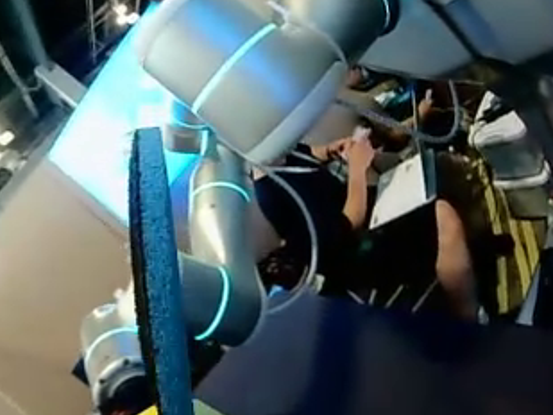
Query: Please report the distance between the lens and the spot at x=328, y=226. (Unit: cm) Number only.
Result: 135.3
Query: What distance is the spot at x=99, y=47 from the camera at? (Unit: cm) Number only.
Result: 792.0
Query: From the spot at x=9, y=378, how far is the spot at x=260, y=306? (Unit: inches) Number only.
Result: 95.3
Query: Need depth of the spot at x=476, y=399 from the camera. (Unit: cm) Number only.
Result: 38.9
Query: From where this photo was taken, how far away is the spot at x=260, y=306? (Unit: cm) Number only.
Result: 48.2
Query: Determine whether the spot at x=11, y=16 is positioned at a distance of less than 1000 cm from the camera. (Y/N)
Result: Y.
